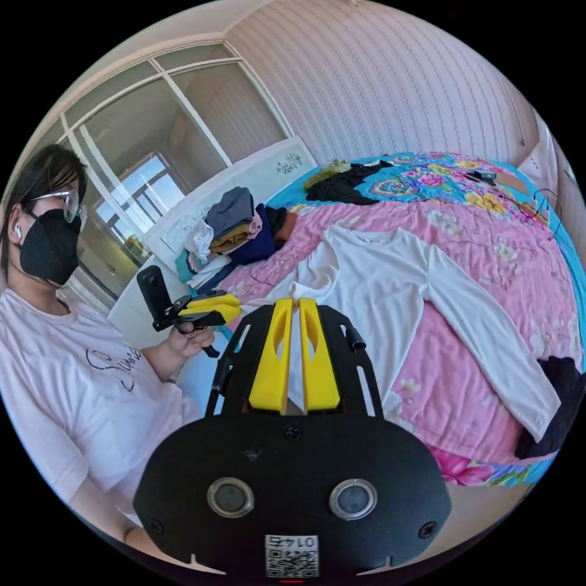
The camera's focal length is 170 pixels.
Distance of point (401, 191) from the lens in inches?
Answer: The depth of point (401, 191) is 24.5 inches.
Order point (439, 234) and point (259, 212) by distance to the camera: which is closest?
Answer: In the depth comparison of point (439, 234) and point (259, 212), the closer one is point (439, 234).
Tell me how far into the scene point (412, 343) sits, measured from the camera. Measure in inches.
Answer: Relative to the camera, point (412, 343) sits at a depth of 11.2 inches.
